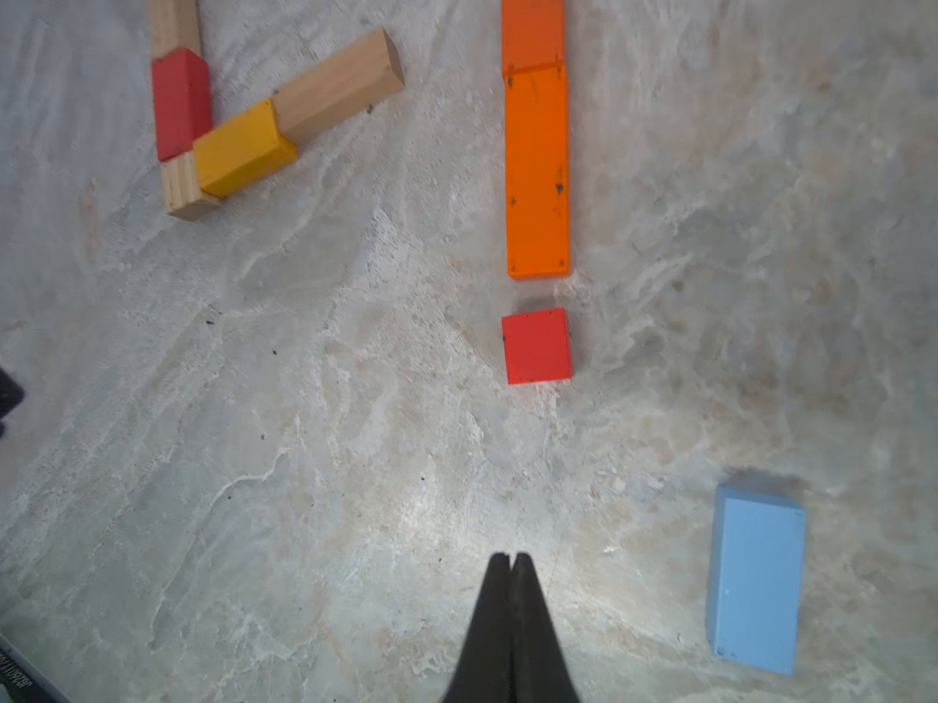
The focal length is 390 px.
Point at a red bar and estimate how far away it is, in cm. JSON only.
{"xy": [182, 103], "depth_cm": 24.4}
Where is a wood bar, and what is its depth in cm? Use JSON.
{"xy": [343, 82], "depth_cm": 21.7}
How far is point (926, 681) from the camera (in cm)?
15.8
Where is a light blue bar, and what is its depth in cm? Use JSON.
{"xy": [757, 577], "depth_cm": 16.0}
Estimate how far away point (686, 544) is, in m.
0.180
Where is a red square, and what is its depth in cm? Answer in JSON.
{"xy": [536, 347], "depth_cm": 18.6}
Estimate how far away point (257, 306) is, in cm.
24.4
